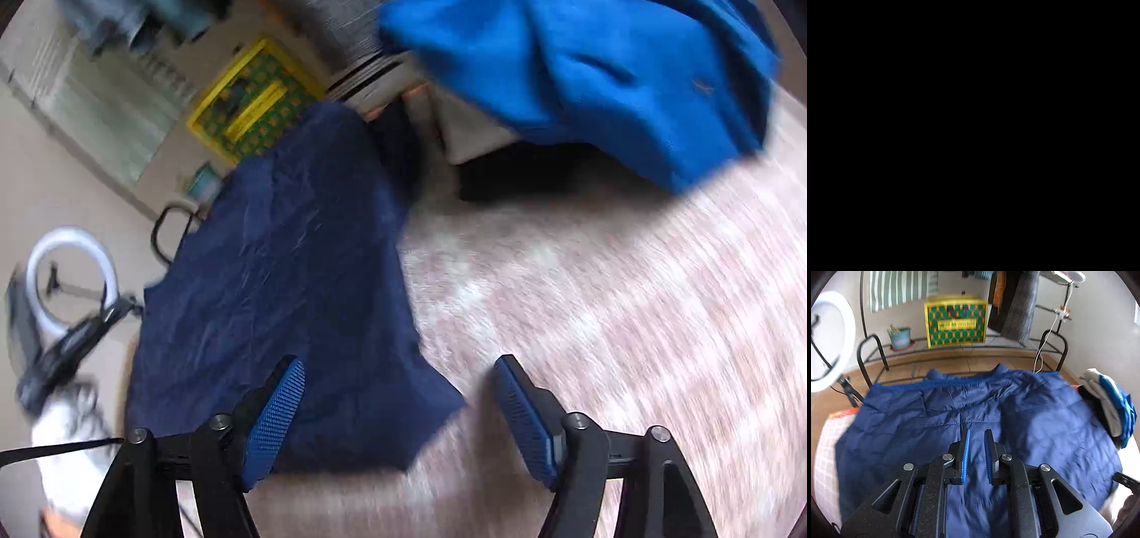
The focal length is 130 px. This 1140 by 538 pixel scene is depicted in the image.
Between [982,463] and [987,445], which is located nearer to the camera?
[987,445]

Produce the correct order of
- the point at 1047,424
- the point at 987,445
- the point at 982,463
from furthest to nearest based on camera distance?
the point at 1047,424, the point at 982,463, the point at 987,445

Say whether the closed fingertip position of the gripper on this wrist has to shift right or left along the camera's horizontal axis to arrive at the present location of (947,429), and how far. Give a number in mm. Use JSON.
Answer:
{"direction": "left", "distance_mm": 43}

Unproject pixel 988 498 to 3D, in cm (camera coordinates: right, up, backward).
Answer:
(1.5, -11.7, -12.3)

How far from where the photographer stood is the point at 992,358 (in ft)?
3.276

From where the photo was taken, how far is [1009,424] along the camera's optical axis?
20.4cm

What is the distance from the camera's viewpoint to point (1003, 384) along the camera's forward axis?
0.877ft

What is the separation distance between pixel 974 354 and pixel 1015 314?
582mm

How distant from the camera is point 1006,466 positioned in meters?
0.071

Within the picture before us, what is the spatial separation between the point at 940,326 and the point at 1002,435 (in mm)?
617

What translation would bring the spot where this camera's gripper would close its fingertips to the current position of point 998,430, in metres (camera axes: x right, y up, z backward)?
(0.036, -0.010, -0.067)

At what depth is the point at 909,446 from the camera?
0.543ft

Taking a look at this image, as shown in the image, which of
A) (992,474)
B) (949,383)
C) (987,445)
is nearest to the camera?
(992,474)

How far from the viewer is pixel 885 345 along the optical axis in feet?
2.239

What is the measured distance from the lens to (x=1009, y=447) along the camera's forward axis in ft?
0.578

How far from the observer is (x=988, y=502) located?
0.391 feet

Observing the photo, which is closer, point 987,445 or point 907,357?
point 987,445

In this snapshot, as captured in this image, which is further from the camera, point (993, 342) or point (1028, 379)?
point (993, 342)

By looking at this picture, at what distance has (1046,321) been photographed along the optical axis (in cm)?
88.0

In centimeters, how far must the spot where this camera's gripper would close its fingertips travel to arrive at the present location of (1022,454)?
8.5

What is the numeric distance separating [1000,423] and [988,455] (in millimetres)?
125

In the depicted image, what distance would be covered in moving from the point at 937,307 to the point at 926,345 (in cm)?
25.1

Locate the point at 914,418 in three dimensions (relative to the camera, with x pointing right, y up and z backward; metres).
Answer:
(-0.106, -0.028, -0.202)

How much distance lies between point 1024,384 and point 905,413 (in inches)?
9.89

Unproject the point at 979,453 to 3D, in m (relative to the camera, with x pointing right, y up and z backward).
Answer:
(0.006, -0.071, -0.167)

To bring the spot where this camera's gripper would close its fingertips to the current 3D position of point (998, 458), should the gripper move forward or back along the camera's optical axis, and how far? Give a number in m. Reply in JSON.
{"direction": "back", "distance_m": 0.052}

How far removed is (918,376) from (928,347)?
0.234 metres
